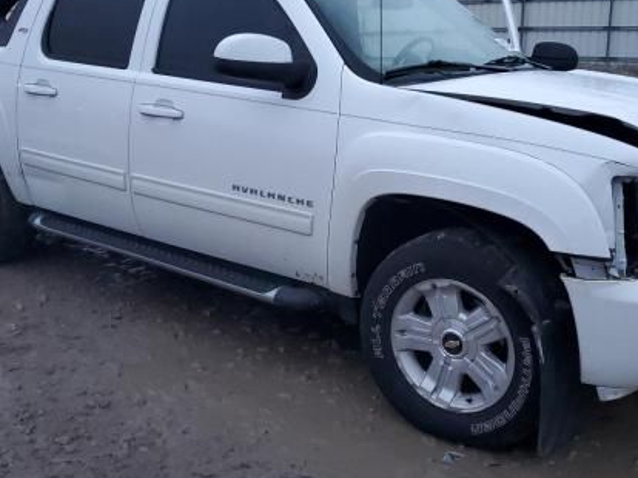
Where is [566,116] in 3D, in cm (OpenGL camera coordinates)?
(90, 45, -313)

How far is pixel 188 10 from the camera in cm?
415

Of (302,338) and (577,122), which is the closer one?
(577,122)

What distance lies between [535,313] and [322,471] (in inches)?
38.5

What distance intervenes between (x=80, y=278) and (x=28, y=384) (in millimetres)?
1491

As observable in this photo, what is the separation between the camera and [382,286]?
3.44 metres

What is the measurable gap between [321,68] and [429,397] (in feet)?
4.57

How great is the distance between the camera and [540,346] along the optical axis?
120 inches

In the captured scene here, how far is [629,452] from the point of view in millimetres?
3401

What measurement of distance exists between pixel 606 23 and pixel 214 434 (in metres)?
21.3

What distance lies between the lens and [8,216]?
528 centimetres

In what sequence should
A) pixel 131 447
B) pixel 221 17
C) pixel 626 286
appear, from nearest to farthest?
pixel 626 286, pixel 131 447, pixel 221 17

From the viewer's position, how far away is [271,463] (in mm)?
3307

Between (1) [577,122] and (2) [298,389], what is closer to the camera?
(1) [577,122]

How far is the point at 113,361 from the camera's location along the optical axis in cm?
417

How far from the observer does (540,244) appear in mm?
3159

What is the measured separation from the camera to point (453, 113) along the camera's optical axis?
3189 millimetres

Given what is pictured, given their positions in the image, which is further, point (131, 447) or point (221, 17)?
point (221, 17)

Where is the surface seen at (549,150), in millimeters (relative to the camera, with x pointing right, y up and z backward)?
(787, 302, -2937)

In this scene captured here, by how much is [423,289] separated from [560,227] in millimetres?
682

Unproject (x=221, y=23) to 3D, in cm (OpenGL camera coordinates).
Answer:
(-45, 100, -402)

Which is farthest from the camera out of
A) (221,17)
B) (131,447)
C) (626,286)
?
(221,17)

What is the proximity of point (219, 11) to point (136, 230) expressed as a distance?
1191mm
